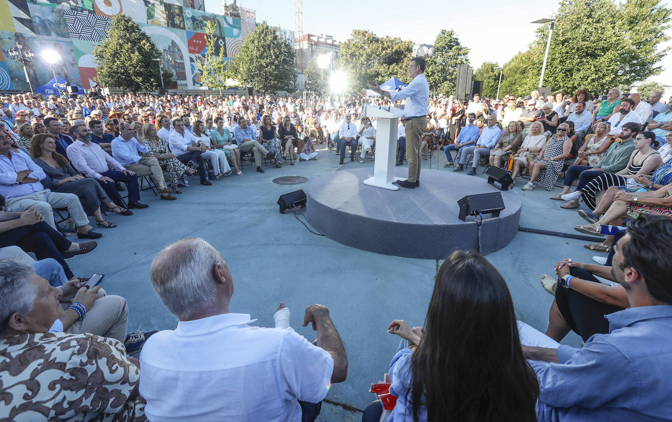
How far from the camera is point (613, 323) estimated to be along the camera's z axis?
1.17m

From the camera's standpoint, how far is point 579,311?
6.01 ft

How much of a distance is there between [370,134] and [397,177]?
4.05 meters

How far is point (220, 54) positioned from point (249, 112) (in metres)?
36.0

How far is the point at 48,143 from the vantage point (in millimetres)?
4242

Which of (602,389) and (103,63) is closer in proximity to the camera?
(602,389)

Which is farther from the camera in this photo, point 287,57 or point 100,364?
point 287,57

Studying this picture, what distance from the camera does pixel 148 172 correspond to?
578 centimetres

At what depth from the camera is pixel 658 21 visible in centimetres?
1764

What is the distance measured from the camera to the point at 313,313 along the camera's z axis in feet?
5.53

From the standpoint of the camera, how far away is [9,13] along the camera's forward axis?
27.0 m

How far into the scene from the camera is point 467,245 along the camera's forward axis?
354 centimetres

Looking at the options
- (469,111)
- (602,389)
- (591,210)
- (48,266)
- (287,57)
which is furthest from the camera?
(287,57)

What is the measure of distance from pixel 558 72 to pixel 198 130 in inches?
772

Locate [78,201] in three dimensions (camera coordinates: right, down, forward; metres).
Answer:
(-3.42, -0.13, 3.97)

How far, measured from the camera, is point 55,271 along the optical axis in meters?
2.44

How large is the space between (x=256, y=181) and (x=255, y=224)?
2.76m

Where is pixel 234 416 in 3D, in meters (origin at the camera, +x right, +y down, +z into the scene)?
(-0.34, 0.69, 1.00)

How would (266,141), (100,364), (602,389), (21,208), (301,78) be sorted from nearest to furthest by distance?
(602,389) < (100,364) < (21,208) < (266,141) < (301,78)

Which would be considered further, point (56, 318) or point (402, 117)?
point (402, 117)

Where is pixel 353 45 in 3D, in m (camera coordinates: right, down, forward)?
(2.40, -22.29, 40.31)

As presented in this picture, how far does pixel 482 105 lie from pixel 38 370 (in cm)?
1306

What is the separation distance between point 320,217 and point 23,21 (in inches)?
1624
